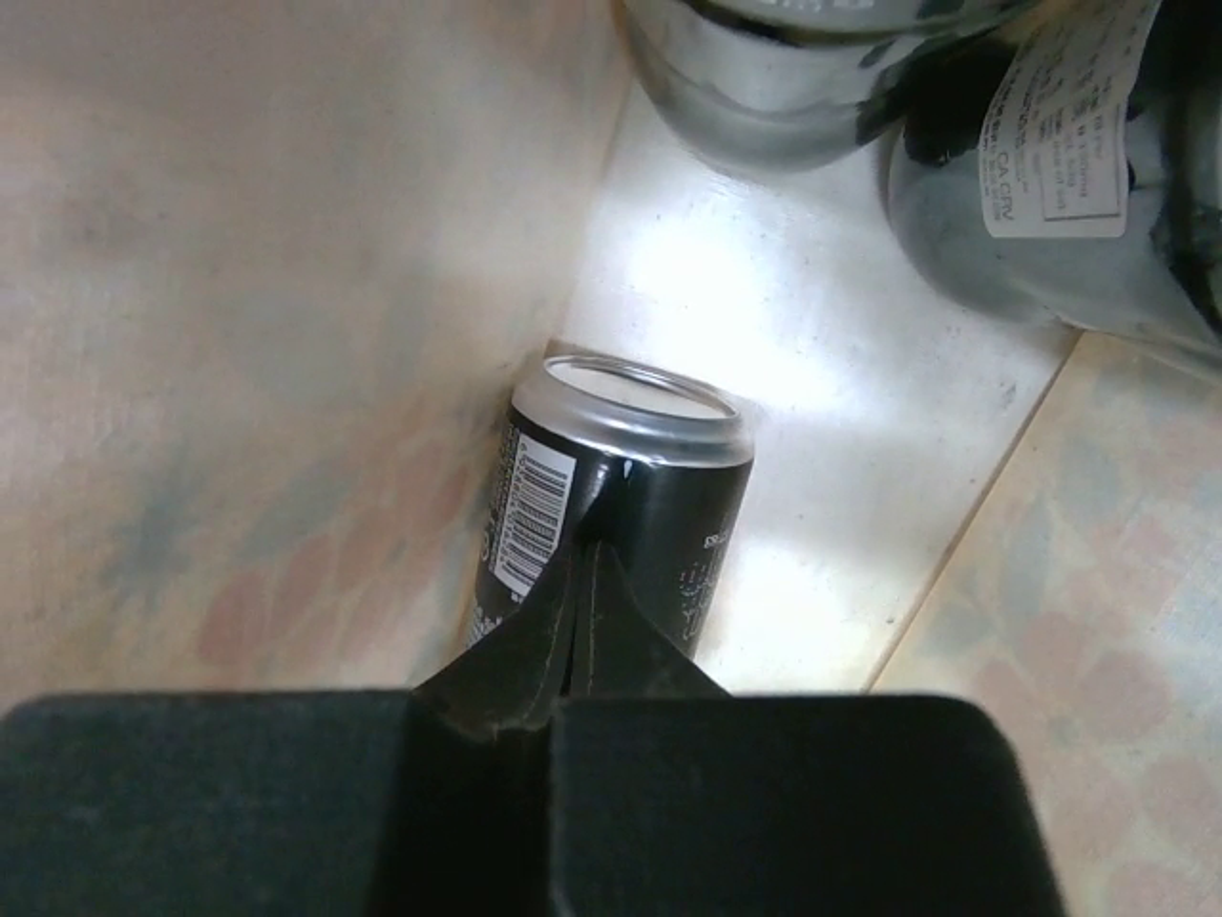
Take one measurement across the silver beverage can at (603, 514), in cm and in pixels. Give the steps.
Real size ≈ 5.4 cm
Opposite edges: (491, 491), (729, 541)
Apparent size = √((729 - 491)² + (541 - 491)²) = 243 px
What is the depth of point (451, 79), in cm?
10.4
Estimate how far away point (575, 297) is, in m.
0.191
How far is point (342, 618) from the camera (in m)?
0.136
